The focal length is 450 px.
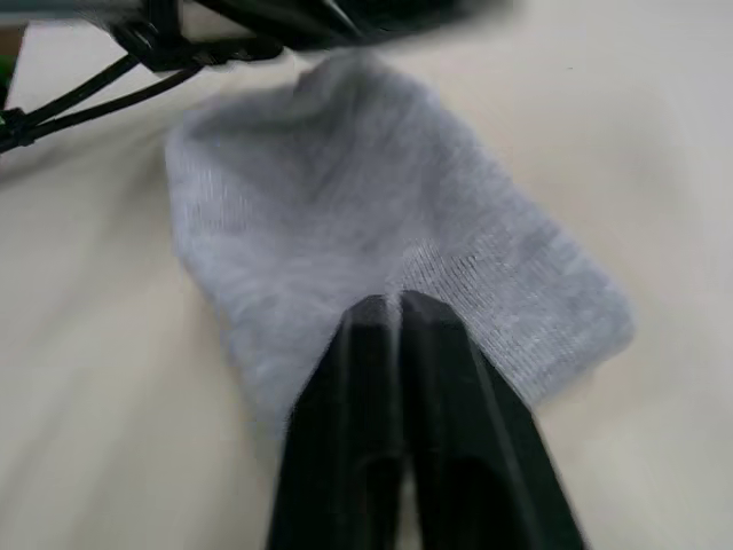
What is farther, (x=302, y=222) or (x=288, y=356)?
(x=302, y=222)

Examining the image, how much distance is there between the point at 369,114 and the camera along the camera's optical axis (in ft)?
0.481

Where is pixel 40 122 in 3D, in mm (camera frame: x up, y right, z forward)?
(72, -155, 213)

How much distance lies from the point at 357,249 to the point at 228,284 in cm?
3.5

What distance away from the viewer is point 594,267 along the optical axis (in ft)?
0.314

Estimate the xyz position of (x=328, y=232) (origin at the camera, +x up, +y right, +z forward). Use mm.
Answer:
(12, -11, 132)

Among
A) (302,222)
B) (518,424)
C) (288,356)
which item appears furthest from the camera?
(302,222)

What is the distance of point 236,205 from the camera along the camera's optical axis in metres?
0.136

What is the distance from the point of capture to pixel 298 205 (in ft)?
0.463

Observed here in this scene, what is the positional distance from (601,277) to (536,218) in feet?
0.063

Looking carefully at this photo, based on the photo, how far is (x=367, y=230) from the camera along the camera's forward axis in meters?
0.128

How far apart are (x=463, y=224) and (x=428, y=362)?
50mm

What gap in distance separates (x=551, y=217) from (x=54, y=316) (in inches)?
6.05

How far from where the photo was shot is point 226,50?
0.506 feet

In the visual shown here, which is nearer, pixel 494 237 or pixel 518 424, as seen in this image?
pixel 518 424

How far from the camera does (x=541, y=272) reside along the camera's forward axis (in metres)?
0.098

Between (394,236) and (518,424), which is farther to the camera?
(394,236)

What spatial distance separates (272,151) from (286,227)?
33 mm

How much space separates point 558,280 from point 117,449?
112 millimetres

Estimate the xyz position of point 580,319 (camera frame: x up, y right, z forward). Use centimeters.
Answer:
(-0.9, 4.4, 9.2)

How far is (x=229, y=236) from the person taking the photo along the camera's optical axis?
0.128 meters

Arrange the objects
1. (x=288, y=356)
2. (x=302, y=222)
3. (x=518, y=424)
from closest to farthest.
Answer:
(x=518, y=424) → (x=288, y=356) → (x=302, y=222)

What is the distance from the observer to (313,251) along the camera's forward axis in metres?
0.126
